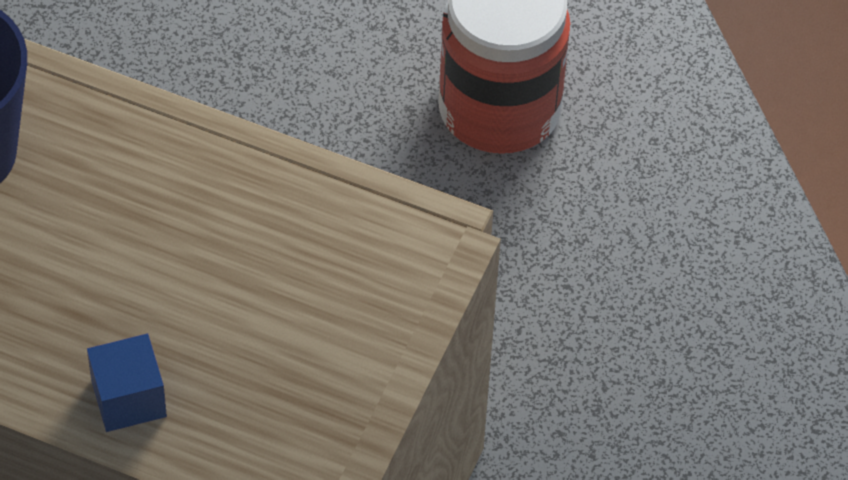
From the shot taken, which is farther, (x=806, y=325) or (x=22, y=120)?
(x=806, y=325)

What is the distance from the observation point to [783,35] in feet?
8.910

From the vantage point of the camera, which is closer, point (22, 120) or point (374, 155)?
point (22, 120)

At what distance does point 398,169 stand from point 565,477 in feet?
0.723

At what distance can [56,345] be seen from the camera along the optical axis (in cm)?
141.6

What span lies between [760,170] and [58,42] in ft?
1.378

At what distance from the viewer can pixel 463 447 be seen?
156.5cm

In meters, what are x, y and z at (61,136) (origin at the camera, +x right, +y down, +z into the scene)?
(-0.179, -0.051, 1.481)

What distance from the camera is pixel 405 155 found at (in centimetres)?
173.3

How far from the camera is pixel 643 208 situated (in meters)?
1.717

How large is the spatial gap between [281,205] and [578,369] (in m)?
0.265

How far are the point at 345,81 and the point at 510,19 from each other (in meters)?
0.142

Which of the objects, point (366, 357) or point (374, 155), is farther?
point (374, 155)

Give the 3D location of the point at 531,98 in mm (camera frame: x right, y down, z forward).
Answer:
(61, -80, 1688)

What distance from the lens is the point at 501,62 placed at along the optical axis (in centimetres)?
166.2

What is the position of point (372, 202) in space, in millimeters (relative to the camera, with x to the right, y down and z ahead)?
(-25, -18, 1464)

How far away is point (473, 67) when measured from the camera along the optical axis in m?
1.667

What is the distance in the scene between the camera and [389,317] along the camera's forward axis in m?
1.428

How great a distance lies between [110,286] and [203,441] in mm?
97

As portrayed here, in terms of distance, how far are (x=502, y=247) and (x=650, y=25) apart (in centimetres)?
18.3

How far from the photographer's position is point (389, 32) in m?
1.781
